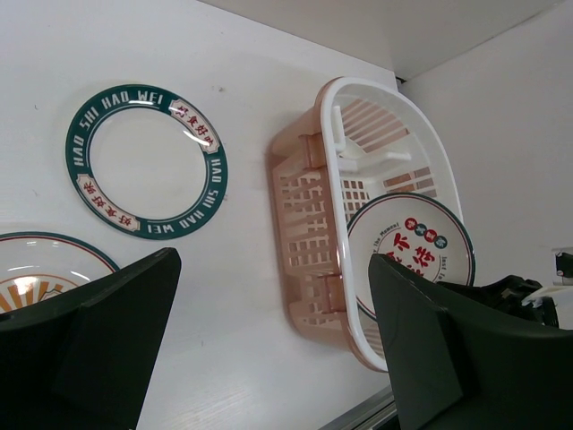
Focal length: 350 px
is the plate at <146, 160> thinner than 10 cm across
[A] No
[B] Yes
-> A
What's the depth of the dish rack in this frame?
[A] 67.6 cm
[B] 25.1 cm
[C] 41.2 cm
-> A
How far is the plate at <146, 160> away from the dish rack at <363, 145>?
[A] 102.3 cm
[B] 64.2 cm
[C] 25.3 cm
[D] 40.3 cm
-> D
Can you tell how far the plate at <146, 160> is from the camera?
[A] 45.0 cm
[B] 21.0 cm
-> A
